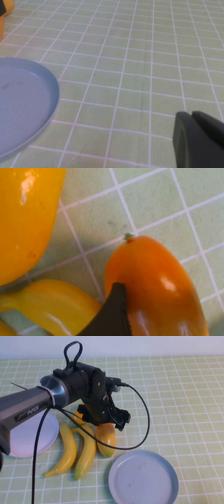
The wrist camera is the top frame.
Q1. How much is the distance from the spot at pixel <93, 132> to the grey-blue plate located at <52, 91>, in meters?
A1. Close to 0.09 m.

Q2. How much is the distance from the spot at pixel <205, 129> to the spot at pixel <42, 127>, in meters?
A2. Close to 0.21 m.

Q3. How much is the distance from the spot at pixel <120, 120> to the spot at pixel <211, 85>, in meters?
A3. Close to 0.17 m.

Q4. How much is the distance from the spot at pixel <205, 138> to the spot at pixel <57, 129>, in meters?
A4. Close to 0.21 m.

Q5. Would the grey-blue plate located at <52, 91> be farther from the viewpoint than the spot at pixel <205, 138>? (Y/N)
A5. Y

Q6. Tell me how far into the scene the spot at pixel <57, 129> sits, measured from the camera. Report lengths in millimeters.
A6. 262 mm or so.

